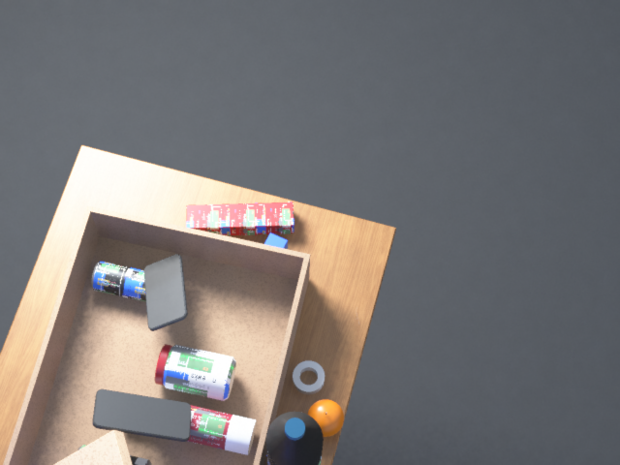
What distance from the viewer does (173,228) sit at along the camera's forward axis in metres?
2.137

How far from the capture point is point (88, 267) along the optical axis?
2.222 m

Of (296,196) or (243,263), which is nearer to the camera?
(243,263)

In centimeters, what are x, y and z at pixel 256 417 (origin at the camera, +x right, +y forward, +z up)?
(-9.3, 213.3, -31.9)

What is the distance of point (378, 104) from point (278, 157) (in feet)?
0.997

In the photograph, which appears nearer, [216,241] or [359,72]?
[216,241]

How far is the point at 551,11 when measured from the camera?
3350mm

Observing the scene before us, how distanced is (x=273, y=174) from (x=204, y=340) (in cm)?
103.0

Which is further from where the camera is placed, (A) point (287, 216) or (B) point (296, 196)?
(B) point (296, 196)

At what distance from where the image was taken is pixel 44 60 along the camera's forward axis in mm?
3266

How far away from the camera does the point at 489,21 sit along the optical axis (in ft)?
10.939

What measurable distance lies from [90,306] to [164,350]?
0.189 m

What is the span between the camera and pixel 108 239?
225.3 centimetres

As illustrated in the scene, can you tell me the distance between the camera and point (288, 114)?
3217 millimetres

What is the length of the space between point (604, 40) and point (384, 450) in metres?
1.277

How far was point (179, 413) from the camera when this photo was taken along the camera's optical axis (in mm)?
2058

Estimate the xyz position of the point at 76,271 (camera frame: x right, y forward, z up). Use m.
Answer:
(-0.406, 2.138, -0.068)
